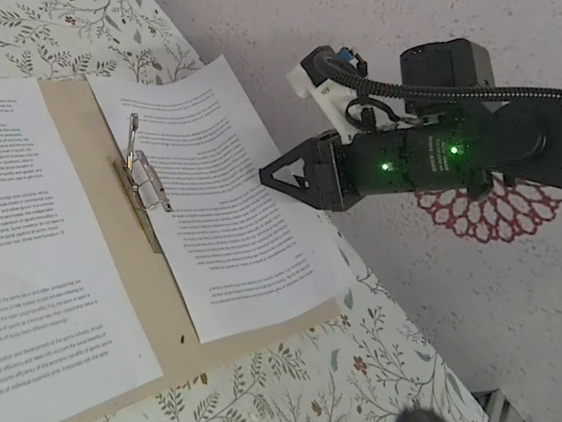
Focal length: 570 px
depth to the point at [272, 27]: 82cm
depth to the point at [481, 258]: 79cm
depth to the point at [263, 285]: 61cm
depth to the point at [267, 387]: 55cm
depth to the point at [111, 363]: 44cm
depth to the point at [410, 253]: 83cm
